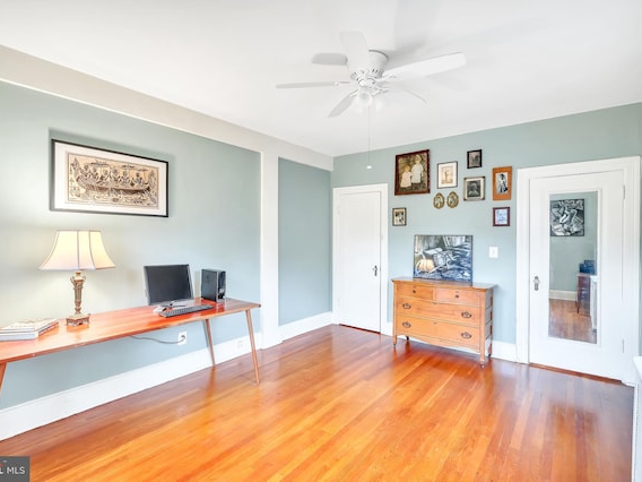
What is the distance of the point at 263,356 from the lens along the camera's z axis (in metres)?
3.58

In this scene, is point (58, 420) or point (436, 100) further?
point (436, 100)

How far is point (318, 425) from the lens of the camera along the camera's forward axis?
230 centimetres

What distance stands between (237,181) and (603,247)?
362 cm

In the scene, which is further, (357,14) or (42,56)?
(42,56)

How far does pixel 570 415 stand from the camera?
8.09ft

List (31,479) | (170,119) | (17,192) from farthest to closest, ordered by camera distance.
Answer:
(170,119) > (17,192) > (31,479)

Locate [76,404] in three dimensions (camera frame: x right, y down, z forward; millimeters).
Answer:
(-1810, 1206, 2380)

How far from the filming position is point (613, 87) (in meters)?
2.73

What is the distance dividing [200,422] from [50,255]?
5.07ft

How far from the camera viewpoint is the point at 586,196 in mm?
3181

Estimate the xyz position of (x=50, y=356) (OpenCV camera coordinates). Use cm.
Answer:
(-192, 82, 227)

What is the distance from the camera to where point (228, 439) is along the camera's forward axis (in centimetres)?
213

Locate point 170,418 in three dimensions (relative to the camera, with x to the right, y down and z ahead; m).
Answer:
(-1.10, 1.29, 2.36)

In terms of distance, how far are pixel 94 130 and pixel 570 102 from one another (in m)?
4.09

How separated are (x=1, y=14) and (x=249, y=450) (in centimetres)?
288

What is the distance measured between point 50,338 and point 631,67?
426cm

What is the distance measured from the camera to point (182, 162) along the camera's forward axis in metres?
3.09

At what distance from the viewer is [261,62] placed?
90.2 inches

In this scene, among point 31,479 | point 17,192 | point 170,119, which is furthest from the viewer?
point 170,119

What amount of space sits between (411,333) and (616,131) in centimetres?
273

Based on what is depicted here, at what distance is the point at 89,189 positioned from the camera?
247 cm

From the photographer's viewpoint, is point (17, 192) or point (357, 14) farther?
point (17, 192)
